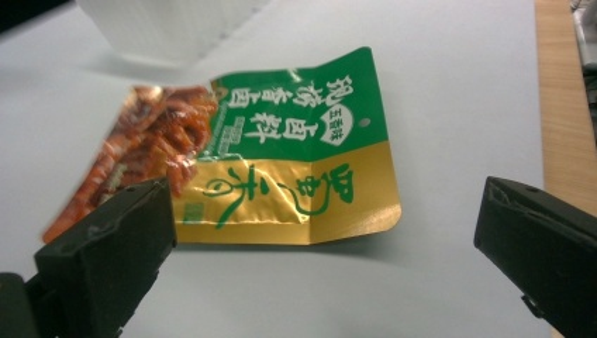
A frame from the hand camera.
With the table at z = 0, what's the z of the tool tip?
79 millimetres.
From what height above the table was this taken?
170 millimetres.
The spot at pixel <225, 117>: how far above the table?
18 millimetres.
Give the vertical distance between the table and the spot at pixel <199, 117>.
17 millimetres.
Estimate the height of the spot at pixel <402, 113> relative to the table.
0 millimetres.
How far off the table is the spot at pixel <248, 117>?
19 millimetres.
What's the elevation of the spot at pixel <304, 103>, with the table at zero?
16 millimetres.
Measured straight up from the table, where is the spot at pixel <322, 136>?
16 millimetres.
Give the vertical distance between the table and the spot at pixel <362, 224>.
19 millimetres.
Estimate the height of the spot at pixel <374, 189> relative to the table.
23 millimetres.
